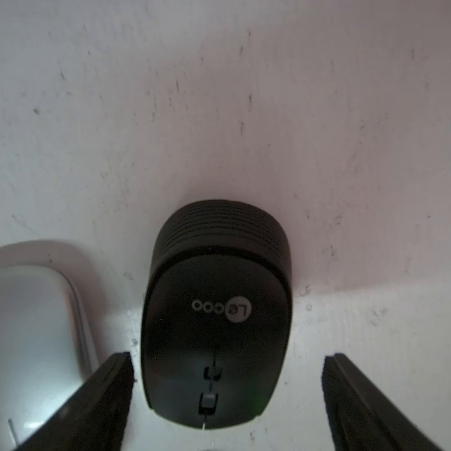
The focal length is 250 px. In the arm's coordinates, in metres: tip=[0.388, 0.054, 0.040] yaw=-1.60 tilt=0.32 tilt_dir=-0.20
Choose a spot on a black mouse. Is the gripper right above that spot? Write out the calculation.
Black mouse: pixel (215, 331)
Going straight down, the gripper lands at: (235, 369)
Gap right in the picture ~ -0.006 m
Gap up in the picture ~ 0.016 m
Picture right, in the arm's axes = (cos(yaw), sin(yaw)) = (cos(-1.60), sin(-1.60)) = (-0.029, -1.000)
Picture up, in the arm's axes = (-sin(yaw), cos(yaw)) = (1.000, -0.029)
Move = gap right * picture right + gap up * picture up = -0.006 * (-0.029, -1.000) + 0.016 * (1.000, -0.029) = (0.016, 0.006) m
Target = tip + move = (0.388, 0.054) + (0.016, 0.006) = (0.404, 0.060) m
Length of the move = sqrt(0.016**2 + 0.006**2) = 0.017 m
Lined up (within 0.02 m)? 0.017 < 0.02, so yes
